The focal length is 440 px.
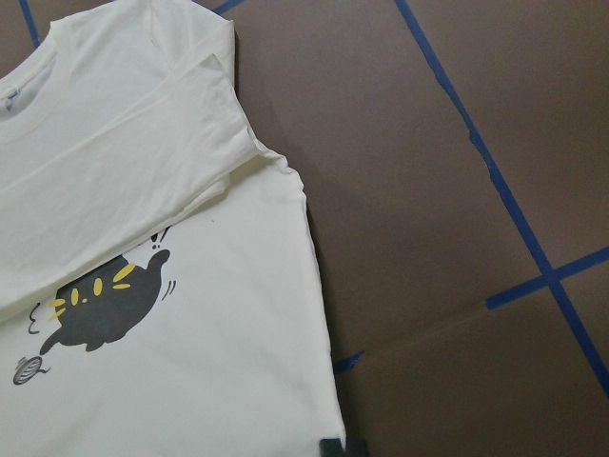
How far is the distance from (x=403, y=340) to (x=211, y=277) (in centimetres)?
18.3

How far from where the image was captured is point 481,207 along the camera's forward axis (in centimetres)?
39.4

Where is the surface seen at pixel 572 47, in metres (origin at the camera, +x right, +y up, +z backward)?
(0.243, 0.164, -0.399)

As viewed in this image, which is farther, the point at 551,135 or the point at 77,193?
the point at 77,193

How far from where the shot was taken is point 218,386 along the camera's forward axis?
370 mm

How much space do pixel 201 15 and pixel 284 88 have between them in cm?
12.6

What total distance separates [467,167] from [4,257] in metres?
0.477

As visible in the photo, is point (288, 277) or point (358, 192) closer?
point (288, 277)

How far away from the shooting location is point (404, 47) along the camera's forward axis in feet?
1.419

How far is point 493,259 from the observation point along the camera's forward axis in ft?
1.265

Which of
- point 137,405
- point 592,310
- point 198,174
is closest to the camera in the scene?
point 592,310

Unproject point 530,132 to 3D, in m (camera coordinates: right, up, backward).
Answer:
(0.202, 0.085, -0.396)

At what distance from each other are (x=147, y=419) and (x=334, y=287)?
0.199 metres

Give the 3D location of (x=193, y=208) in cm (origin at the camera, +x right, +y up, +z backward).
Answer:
(-10.9, 1.8, -42.8)

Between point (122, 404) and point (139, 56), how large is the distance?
1.179 ft

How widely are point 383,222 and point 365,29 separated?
7.82 inches

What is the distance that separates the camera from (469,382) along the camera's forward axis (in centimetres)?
37.5

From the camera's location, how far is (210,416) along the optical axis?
362mm

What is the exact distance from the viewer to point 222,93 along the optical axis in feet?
1.444

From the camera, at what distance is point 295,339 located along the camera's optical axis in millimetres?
363

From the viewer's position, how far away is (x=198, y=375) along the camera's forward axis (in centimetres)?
37.9

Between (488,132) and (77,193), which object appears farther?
(77,193)

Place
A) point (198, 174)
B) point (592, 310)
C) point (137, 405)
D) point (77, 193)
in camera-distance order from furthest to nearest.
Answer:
point (77, 193), point (198, 174), point (137, 405), point (592, 310)
